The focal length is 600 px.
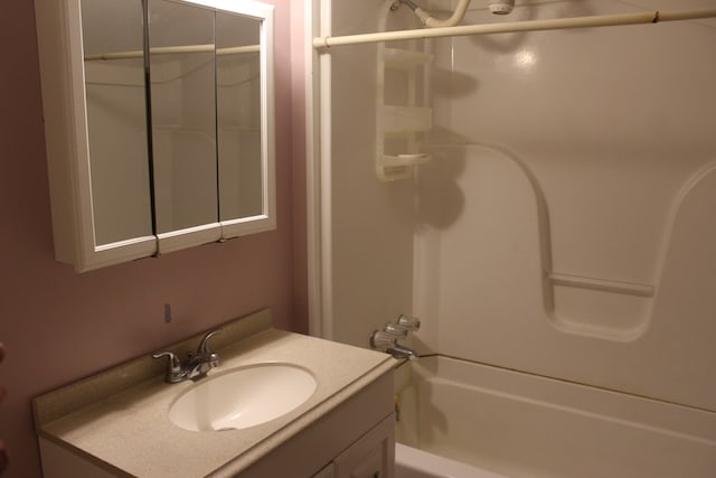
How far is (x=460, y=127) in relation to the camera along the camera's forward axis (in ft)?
8.08

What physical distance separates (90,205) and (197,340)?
1.77 feet

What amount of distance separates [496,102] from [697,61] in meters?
0.70

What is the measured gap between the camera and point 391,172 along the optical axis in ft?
7.46

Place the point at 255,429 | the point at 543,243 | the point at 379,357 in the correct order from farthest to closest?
the point at 543,243 > the point at 379,357 > the point at 255,429

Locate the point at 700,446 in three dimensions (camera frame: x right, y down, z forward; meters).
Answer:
(1.22, 0.74, 2.16)

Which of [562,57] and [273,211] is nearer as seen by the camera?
[273,211]

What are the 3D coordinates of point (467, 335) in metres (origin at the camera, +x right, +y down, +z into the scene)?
(0.46, 0.41, 2.55)

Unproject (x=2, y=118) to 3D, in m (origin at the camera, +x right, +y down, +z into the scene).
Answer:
(-0.69, -0.23, 1.17)

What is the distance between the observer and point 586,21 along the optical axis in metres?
1.52

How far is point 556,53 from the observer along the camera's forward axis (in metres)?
2.26

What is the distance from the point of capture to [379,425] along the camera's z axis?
1627mm

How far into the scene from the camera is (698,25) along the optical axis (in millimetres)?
2055

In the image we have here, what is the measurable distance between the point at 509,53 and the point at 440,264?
0.89 m

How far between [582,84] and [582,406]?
1.22 meters

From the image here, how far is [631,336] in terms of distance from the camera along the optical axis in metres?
2.25

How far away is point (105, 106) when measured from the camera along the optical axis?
1.29 metres

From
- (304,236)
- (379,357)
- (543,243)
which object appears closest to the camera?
(379,357)

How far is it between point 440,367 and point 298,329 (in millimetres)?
819

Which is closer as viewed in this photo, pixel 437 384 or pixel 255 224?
pixel 255 224

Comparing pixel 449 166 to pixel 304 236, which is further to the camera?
pixel 449 166

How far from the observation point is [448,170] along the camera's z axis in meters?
2.50

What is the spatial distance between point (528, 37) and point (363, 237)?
1002 mm
